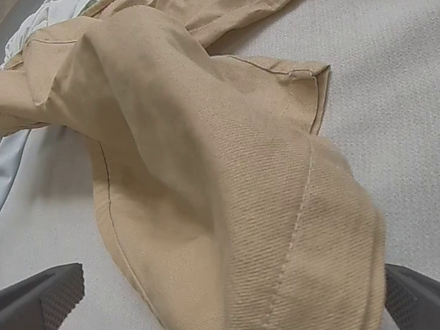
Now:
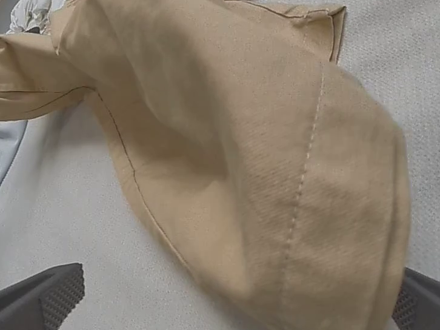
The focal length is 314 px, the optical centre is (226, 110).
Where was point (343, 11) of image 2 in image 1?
[327, 70]
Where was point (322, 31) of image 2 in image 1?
[306, 91]
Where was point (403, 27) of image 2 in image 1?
[386, 90]
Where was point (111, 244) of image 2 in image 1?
[101, 295]
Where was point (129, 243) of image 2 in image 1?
[119, 296]
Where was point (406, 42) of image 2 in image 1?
[389, 105]
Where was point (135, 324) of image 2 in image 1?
out of view
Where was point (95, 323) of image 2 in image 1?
out of view
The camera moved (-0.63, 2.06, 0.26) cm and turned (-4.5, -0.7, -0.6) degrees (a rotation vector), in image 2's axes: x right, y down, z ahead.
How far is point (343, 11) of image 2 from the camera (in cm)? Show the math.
In image 1: (327, 70)
Lens distortion: too large to triangulate
Estimated depth ≈ 16.8 cm
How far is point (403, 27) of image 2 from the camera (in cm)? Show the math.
In image 1: (386, 90)
Lens distortion: too large to triangulate
Estimated depth ≈ 14.2 cm
